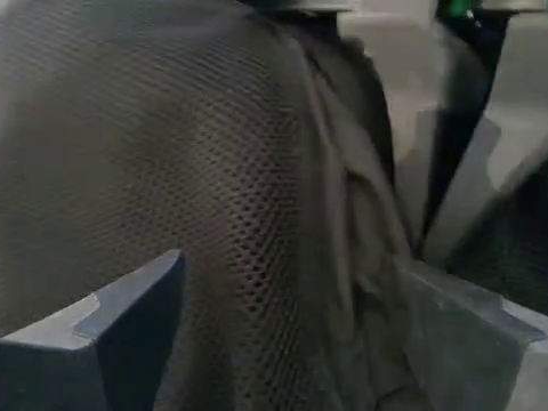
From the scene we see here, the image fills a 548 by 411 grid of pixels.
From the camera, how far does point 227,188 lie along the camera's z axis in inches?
4.38

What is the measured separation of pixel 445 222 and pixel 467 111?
0.04 m

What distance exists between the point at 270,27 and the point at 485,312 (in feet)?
0.37

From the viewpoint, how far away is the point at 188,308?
11.4 cm

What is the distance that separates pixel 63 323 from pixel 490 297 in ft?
0.27

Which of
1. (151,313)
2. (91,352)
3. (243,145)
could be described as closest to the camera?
(91,352)

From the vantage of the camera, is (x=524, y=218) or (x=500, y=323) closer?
(x=500, y=323)

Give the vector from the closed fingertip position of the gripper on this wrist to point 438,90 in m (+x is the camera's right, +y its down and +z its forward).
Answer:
(0.052, -0.058, 0.016)

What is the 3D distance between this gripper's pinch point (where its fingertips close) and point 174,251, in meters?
0.03

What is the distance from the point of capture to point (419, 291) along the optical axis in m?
0.09

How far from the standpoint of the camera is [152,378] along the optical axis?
0.261 ft

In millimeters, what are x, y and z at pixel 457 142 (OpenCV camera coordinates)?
(64, -22, 134)

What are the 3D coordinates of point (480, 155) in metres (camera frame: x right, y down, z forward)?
(0.066, -0.016, 0.124)

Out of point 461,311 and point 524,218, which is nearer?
point 461,311

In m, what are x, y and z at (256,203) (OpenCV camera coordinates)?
(-0.006, 0.000, 0.110)

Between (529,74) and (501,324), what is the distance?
3.07 inches

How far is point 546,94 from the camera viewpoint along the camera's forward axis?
10.8cm

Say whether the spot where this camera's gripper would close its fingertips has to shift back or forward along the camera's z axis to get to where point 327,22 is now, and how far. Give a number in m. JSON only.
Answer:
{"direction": "forward", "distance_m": 0.031}

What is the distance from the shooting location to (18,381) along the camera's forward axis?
38mm

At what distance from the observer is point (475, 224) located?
0.13m

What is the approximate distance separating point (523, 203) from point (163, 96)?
12.8cm

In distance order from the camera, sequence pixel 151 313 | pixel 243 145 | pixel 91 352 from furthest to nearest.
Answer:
pixel 243 145
pixel 151 313
pixel 91 352

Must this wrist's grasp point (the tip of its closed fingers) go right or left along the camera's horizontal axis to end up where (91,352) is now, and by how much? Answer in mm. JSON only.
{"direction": "left", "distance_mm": 30}

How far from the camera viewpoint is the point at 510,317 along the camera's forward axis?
0.07m

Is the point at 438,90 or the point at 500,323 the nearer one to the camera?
the point at 500,323

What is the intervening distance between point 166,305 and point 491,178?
0.350 feet

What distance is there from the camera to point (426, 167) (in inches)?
5.24
